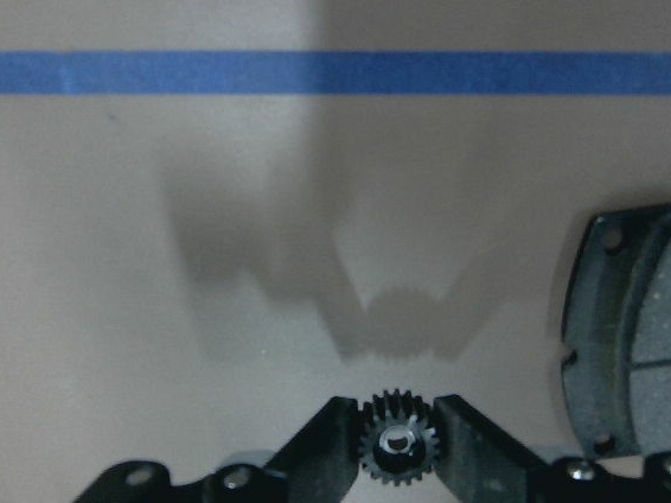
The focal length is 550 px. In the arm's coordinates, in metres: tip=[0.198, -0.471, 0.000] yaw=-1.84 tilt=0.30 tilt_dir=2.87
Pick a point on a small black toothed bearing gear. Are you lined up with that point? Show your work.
Small black toothed bearing gear: pixel (398, 440)
Going straight down, the gripper lands at: (390, 391)
Gap right in the image ≈ 0.000 m
Gap up in the image ≈ 0.009 m (as if seen from straight overhead; perspective puts the point's pixel below the landing spot)
Image right, in the arm's axes = (cos(yaw), sin(yaw)) = (cos(-1.84), sin(-1.84)) = (-0.266, -0.964)
Image up, in the arm's axes = (-sin(yaw), cos(yaw)) = (0.964, -0.266)
Move = gap right * image right + gap up * image up = 0.000 * (-0.266, -0.964) + 0.009 * (0.964, -0.266) = (0.009, -0.002) m
New position = tip + move = (0.198, -0.471) + (0.009, -0.002) = (0.207, -0.473) m
Length of the move = sqrt(0.009^2 + (-0.002)^2) = 0.009 m
Lined up (within 0.02 m)? 0.009 < 0.02, so yes
